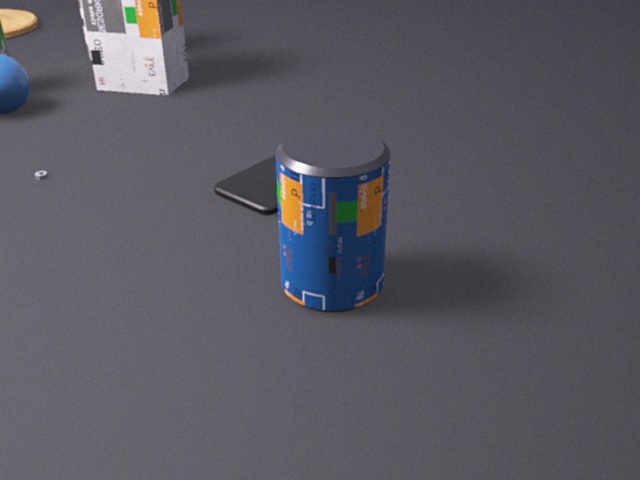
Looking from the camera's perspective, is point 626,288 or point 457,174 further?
point 457,174

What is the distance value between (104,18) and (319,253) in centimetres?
51.5

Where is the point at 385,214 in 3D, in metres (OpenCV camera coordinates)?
(0.044, -0.017, 0.461)

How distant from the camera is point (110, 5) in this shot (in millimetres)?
800

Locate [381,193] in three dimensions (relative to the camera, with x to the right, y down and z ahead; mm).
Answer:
(39, -30, 443)

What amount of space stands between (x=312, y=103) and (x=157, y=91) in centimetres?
19.1

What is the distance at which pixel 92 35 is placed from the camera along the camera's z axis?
0.825 metres

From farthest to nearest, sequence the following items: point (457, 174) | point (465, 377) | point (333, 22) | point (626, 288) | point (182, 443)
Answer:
1. point (333, 22)
2. point (457, 174)
3. point (626, 288)
4. point (465, 377)
5. point (182, 443)

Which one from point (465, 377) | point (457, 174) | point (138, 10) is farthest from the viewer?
point (138, 10)

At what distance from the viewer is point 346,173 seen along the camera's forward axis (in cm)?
42.0

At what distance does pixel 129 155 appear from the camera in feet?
2.291

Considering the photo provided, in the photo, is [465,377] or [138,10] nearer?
[465,377]

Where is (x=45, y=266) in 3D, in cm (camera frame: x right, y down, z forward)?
(-20.9, 2.0, 52.8)

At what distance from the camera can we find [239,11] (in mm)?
1198

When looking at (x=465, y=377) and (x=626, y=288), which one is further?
(x=626, y=288)

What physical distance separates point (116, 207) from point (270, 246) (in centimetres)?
15.3

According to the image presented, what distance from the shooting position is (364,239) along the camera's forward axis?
44.9 centimetres

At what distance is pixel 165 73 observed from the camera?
830 millimetres

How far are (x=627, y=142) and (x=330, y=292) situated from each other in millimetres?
426

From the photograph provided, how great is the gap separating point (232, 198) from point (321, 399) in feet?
0.828

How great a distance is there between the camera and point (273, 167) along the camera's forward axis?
25.77 inches

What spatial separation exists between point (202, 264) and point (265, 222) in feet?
0.252

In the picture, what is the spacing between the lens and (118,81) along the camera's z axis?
2.786ft
